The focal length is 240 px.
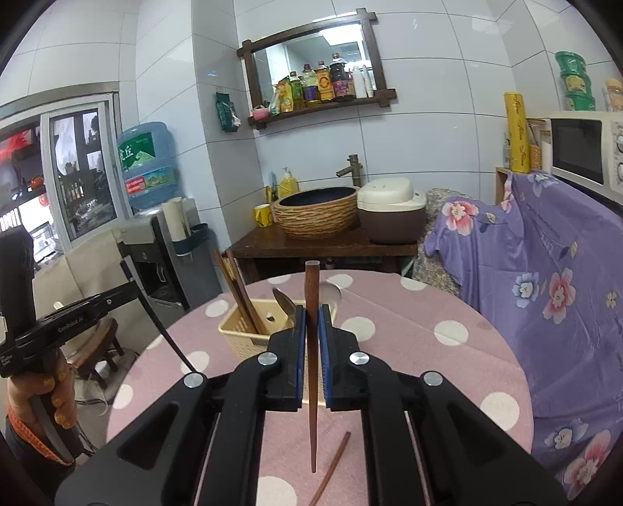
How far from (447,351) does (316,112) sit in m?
1.161

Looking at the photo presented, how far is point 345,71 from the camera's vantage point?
0.850 metres

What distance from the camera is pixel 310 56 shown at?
939 mm

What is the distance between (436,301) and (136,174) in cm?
115.3

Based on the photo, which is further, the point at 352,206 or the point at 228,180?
the point at 228,180

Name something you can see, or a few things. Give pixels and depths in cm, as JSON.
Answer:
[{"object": "brown wooden chopstick", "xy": [312, 288], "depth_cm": 11.5}, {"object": "pink polka-dot table", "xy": [409, 339], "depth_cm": 39.1}, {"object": "cream plastic utensil basket", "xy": [241, 337], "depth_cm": 26.6}]

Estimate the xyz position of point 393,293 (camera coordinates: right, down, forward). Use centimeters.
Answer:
(19.2, 9.8, 52.8)

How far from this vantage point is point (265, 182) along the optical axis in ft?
4.321

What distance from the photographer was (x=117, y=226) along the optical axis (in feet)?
2.941

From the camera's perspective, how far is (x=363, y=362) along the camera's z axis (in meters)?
0.074

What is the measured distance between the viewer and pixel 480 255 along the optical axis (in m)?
0.613

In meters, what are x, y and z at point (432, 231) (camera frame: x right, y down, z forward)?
(0.412, -0.068, 0.738)

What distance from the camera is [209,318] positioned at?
1.828 ft

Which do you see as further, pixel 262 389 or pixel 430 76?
pixel 430 76

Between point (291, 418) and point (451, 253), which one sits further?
point (451, 253)

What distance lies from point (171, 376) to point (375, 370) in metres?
0.485

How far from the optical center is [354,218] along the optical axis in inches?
36.22

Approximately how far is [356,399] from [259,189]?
4.325ft
